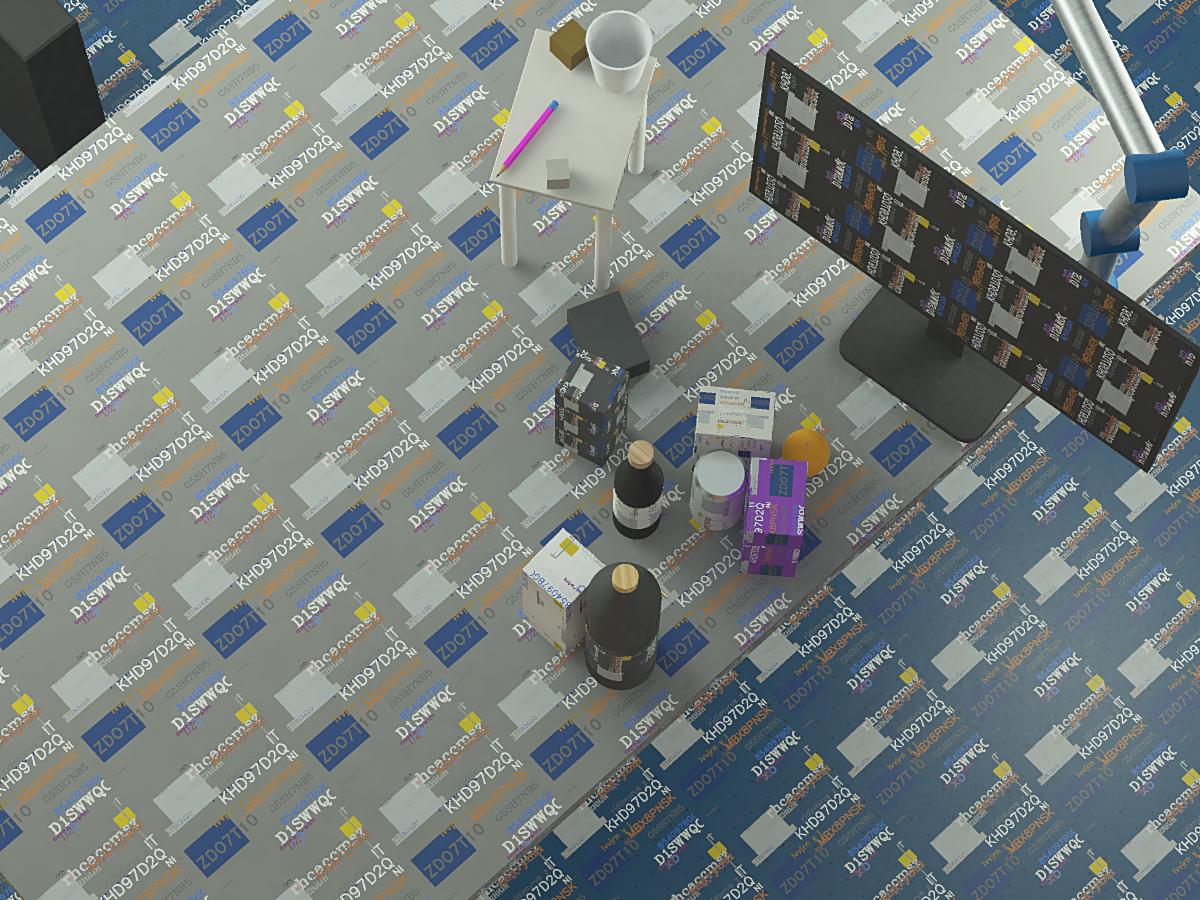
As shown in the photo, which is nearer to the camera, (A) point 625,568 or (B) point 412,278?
(A) point 625,568

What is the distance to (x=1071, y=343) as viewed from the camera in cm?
389.3

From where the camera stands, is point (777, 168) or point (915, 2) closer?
point (777, 168)

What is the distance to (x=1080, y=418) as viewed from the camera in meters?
4.05

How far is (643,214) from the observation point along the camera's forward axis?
4.25 m

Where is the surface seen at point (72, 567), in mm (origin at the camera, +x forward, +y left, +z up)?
(4070, 653, -146)

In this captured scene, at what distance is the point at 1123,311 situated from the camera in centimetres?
373.3

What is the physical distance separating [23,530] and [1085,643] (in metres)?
1.74

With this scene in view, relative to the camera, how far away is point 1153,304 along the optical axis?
521.1 cm

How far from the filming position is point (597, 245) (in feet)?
13.40

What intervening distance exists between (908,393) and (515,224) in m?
0.54

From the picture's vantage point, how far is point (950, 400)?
415.2cm

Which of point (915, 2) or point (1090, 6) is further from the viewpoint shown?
point (915, 2)

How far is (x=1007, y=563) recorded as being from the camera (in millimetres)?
5056

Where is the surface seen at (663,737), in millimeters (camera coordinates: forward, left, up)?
(4952, -96, -433)

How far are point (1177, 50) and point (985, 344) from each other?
58.47 inches

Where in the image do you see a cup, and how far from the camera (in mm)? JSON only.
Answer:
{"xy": [618, 49], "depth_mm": 4009}

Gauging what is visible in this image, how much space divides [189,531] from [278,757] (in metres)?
0.31

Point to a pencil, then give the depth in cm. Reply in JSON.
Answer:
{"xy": [528, 136], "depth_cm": 397.0}
